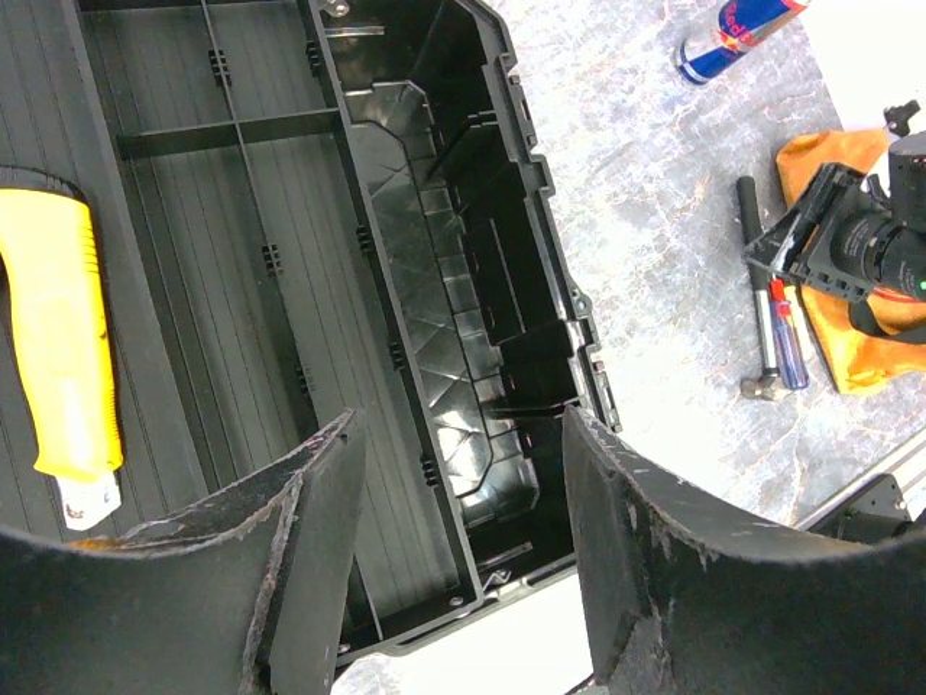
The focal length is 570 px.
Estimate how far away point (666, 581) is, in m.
0.07
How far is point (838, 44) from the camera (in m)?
0.72
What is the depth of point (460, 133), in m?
0.42
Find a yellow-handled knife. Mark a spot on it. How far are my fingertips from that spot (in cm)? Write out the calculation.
Where the fingertips would meet: at (464, 424), depth ≈ 14.9 cm
Yellow-handled knife: at (65, 348), depth ≈ 21.7 cm
Ahead = object depth − fingertip depth = 21.7 − 14.9 = 6.8 cm
Right of the fingertips ≈ -15.5 cm
Down from the fingertips ≈ -2.0 cm
Total distance = √(ahead² + right² + down²) = √(6.8² + (-15.5)² + (-2.0)²) = 17.0 cm
